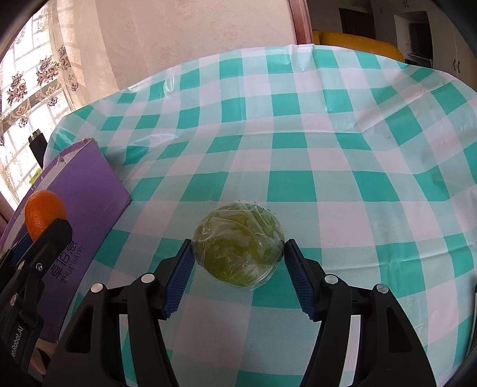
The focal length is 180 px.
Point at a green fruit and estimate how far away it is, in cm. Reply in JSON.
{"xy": [237, 243], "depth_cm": 9.5}
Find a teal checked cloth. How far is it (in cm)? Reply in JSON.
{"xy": [358, 148], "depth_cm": 24.6}
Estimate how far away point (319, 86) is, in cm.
31.0
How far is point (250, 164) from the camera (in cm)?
26.2
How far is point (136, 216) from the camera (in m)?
0.232
